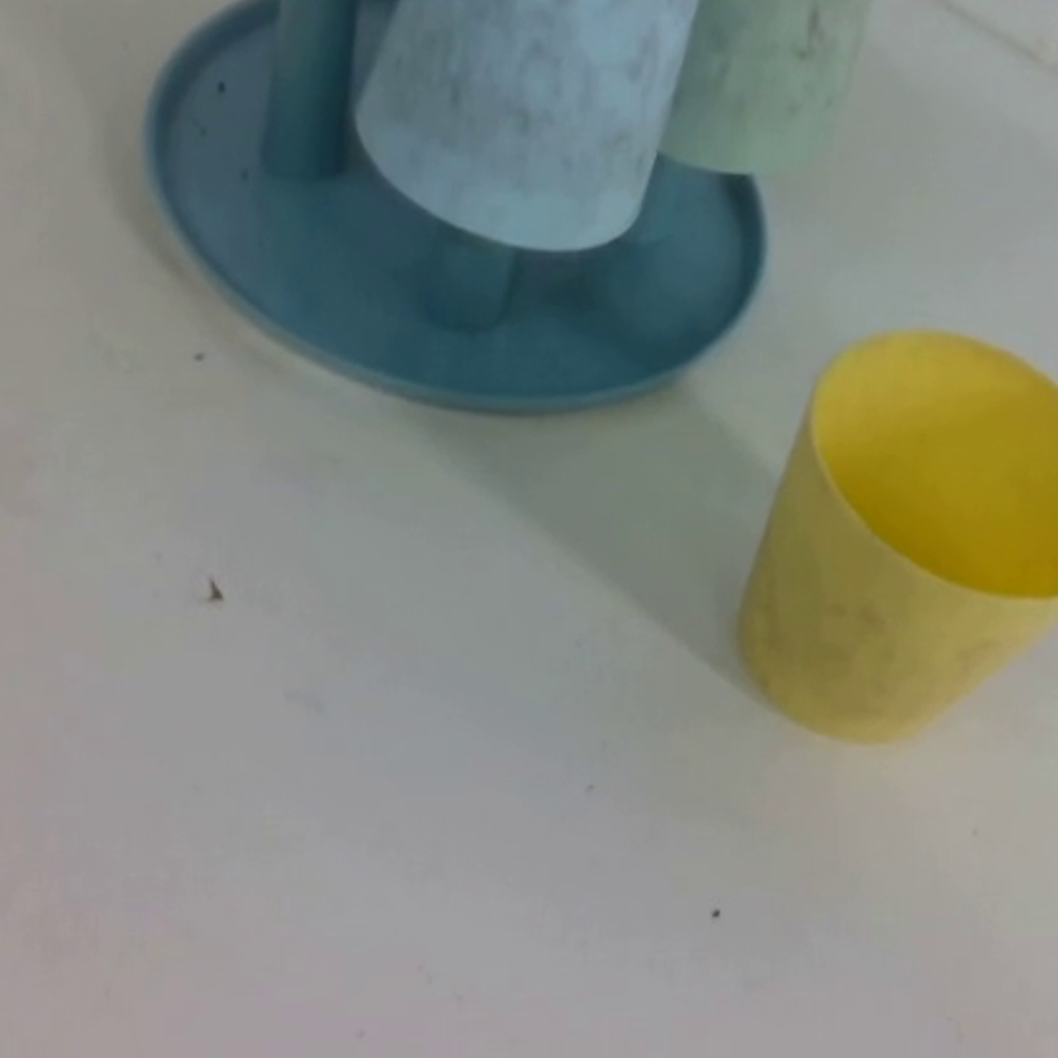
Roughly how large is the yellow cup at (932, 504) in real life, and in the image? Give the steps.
Real span ≈ 10.3 cm
Endpoints: (759, 678), (1053, 384)
Span in the image = √((1053 - 759)² + (678 - 384)²) = 416 px
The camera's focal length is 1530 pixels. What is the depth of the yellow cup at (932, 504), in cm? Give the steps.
Depth = focal length × real span / span in the image = 1530 × 10.3 / 416 = 37.9 cm
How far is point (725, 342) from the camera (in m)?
0.472
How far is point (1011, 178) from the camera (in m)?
0.573
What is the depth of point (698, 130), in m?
0.417
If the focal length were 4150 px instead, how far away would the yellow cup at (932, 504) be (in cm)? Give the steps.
Depth = focal length × real span / span in the image = 4150 × 10.3 / 416 = 102.8 cm
